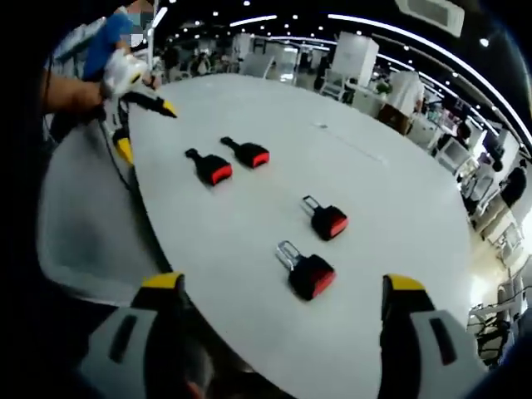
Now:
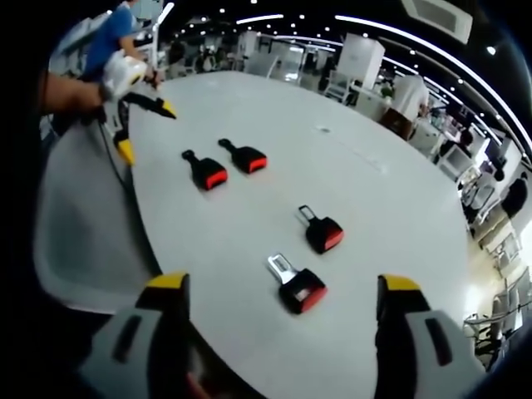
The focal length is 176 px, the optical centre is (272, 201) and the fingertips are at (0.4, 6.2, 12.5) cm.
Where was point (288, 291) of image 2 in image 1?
[298, 277]
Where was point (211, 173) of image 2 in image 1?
[216, 168]
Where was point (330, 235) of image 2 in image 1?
[335, 222]
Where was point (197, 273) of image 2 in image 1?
[205, 265]
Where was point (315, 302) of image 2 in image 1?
[325, 287]
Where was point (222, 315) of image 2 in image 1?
[233, 305]
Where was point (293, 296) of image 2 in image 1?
[302, 282]
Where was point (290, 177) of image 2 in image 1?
[292, 171]
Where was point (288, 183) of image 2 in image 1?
[291, 176]
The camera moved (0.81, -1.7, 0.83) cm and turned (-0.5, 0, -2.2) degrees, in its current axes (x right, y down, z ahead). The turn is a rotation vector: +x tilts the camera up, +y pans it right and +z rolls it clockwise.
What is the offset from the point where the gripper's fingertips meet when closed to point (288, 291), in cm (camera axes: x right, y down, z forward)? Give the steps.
Match in image 1: (298, 277)
Lens distortion: too large to triangulate
Depth ~ 19.2 cm
Right of the camera ~ 2.0 cm
Down from the camera ~ 10.9 cm
Offset = (right, down, depth) - fingertips = (2.0, 10.9, 19.2) - (0.4, 6.2, 12.5) = (1.6, 4.7, 6.7) cm
Between the fingers? no
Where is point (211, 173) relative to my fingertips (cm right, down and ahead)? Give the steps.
Match in image 1: (216, 168)
Lens distortion: small
Corrected for the turn = (216, 168) rotated by (0.5, 0, 2.2) degrees = (217, 164)
Disparity in y = 164 - 173 = -9 px, too small to triangulate
Depth ~ 29.1 cm
Right of the camera ~ -10.6 cm
Down from the camera ~ -4.9 cm
Offset = (right, down, depth) - fingertips = (-10.6, -4.9, 29.1) - (0.4, 6.2, 12.5) = (-11.0, -11.1, 16.6) cm
Between the fingers? no
